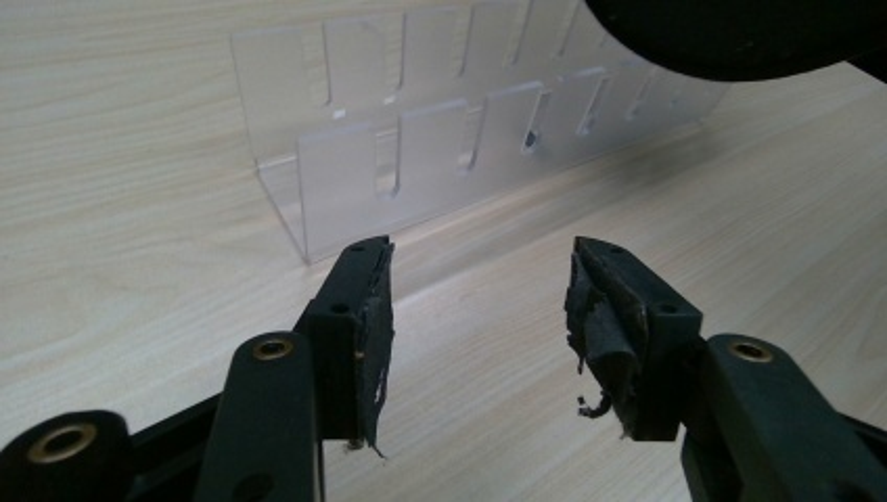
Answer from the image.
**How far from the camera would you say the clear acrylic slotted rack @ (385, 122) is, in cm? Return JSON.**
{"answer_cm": 24.8}

